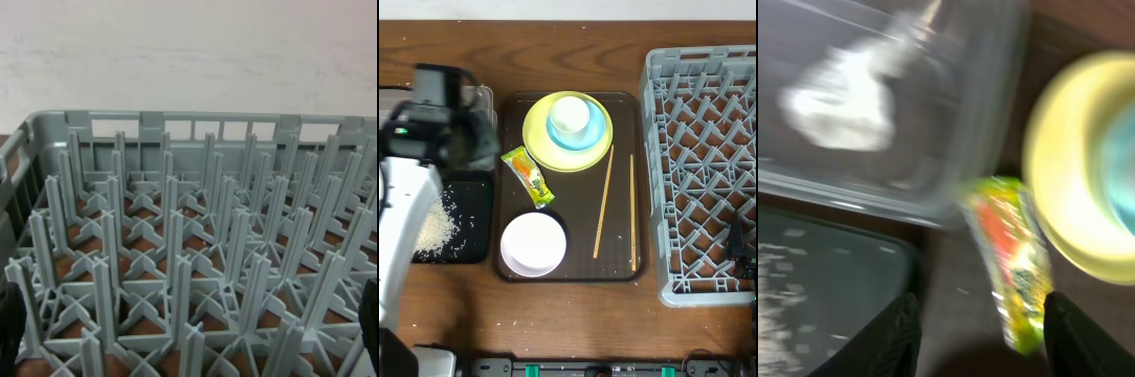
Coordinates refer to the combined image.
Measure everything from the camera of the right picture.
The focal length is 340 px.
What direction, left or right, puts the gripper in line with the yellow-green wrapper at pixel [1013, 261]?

right

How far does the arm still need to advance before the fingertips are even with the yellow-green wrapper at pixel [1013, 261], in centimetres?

Looks like 15.0 centimetres.

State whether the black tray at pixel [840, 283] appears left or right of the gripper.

Left for the black tray at pixel [840, 283].

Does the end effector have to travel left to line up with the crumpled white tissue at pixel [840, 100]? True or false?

True

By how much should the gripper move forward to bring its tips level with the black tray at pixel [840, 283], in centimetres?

Something like 12.0 centimetres.

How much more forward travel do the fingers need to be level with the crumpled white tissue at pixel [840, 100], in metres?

0.151 metres ahead.

